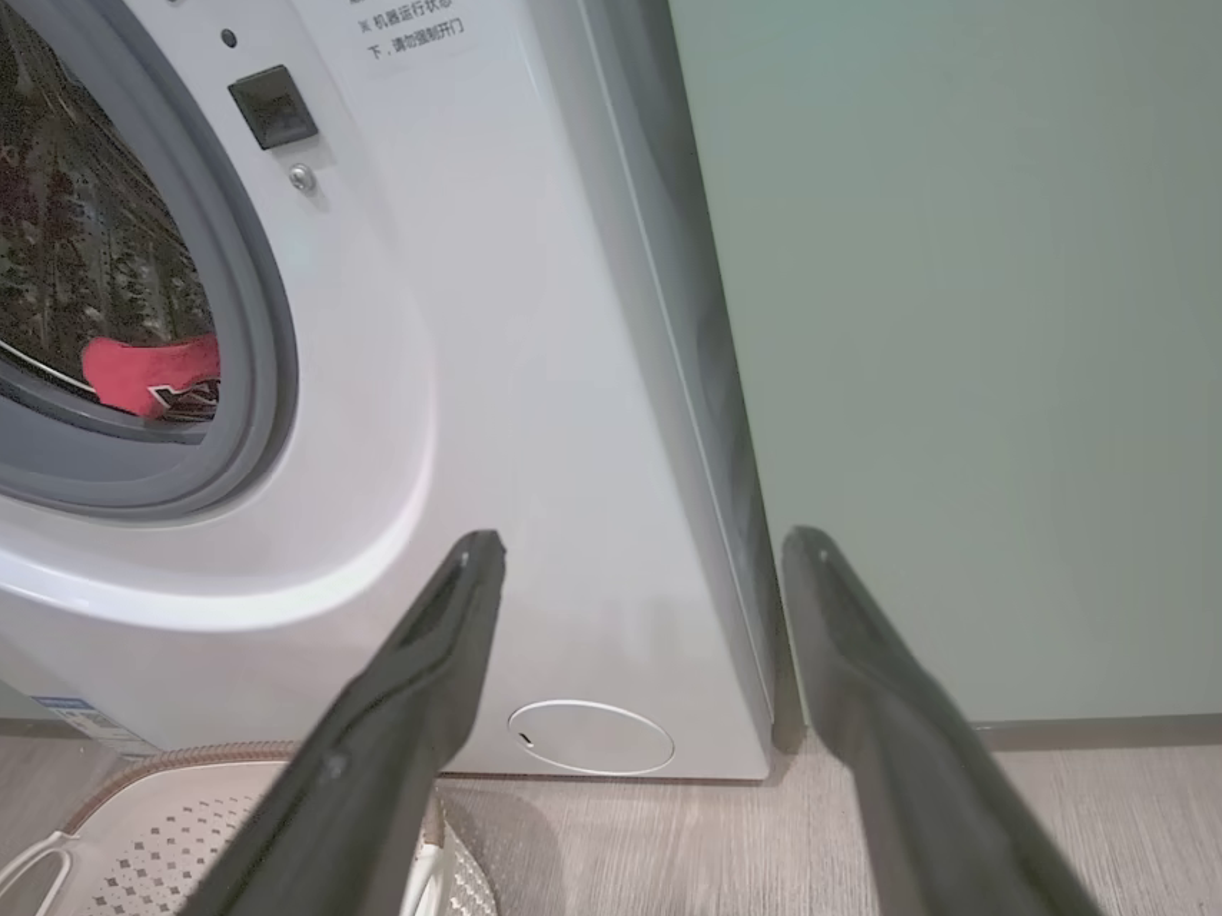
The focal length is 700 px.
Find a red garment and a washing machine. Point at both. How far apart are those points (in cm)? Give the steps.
Red garment: at (158, 382), depth ≈ 43.3 cm
Washing machine: at (291, 142), depth ≈ 24.1 cm
Gap in the image plane ≈ 18.7 cm
Depth gap = 43.3 − 24.1 = 19.2 cm
Distance = √(gap in the image plane² + depth gap²) = √(18.7² + 19.2²) = 26.8 cm
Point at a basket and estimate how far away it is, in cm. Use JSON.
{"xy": [132, 850], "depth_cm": 50.8}
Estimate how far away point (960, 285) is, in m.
0.245
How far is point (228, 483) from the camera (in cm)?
37.6
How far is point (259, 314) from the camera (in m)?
0.295
